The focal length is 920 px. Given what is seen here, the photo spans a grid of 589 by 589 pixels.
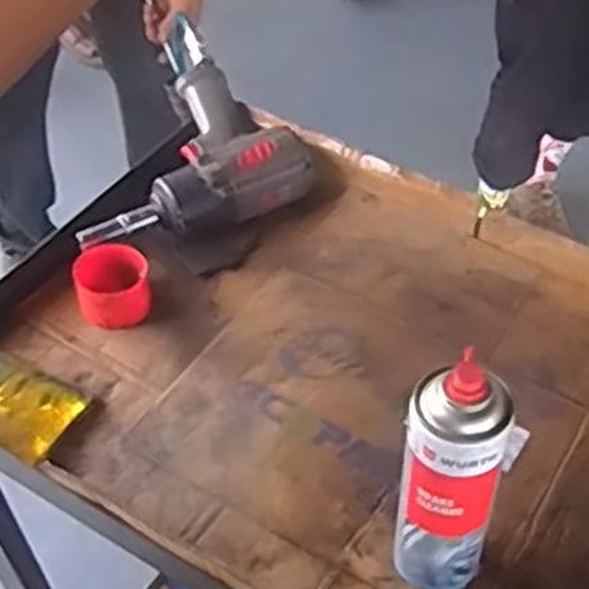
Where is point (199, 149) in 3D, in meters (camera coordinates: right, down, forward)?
(-0.095, -0.146, 0.959)

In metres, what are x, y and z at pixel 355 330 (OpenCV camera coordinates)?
(0.058, 0.035, 0.862)

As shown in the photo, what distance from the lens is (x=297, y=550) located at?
2.338 feet

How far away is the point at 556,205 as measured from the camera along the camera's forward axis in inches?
78.88

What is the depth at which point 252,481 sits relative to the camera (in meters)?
0.75

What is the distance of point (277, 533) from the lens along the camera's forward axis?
723 mm

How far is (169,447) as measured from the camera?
0.78 metres

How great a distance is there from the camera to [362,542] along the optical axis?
71.6 centimetres

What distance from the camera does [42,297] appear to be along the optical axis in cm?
89.5

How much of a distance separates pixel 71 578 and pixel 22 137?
29.89 inches

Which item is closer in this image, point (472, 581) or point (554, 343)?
point (472, 581)

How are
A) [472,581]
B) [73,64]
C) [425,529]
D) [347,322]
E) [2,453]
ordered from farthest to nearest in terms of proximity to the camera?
1. [73,64]
2. [347,322]
3. [2,453]
4. [472,581]
5. [425,529]

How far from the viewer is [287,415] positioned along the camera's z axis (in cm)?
79.3

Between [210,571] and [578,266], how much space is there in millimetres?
446

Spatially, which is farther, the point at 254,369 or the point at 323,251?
the point at 323,251

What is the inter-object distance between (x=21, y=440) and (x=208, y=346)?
0.602 ft

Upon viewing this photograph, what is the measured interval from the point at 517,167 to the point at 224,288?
1.04 m

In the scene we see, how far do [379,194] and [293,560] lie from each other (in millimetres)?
411

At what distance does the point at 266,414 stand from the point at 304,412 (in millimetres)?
33

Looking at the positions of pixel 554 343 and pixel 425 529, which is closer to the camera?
pixel 425 529

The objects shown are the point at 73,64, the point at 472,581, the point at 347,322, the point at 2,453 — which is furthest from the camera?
the point at 73,64

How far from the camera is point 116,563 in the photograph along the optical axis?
147.0 cm

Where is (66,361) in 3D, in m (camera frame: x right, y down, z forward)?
(-0.207, 0.062, 0.849)
